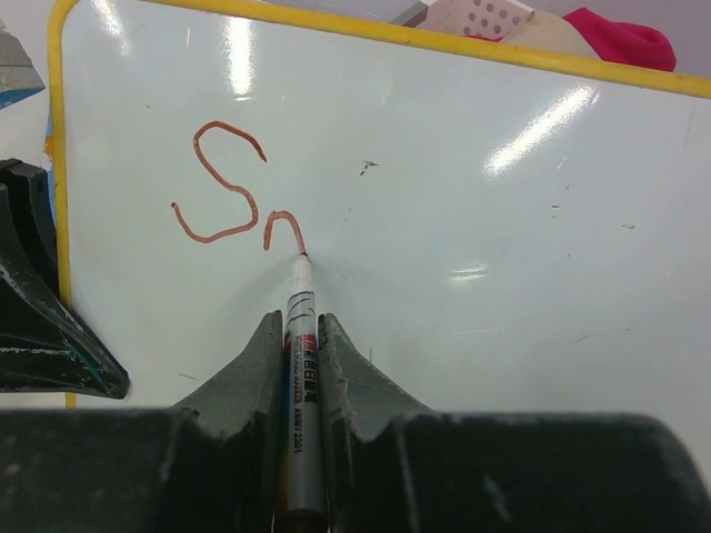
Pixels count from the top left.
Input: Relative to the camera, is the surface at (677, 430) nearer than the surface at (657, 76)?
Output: No
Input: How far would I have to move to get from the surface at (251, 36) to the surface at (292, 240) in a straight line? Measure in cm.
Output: 8.1
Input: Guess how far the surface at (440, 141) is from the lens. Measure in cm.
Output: 18.6
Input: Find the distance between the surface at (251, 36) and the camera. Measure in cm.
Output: 17.7
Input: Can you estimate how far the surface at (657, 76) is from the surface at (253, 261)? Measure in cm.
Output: 16.4
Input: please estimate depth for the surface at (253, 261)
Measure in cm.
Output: 20.9
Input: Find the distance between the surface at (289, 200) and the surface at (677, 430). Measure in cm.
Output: 19.3
